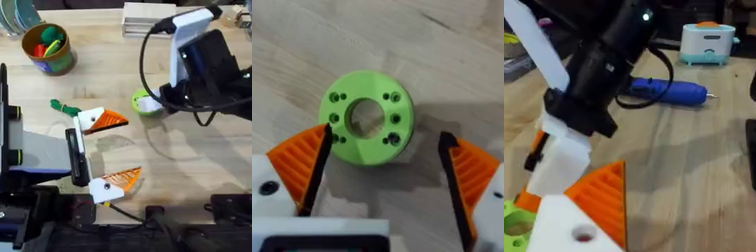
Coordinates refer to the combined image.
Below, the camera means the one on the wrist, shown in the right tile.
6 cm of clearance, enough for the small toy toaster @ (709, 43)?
nope

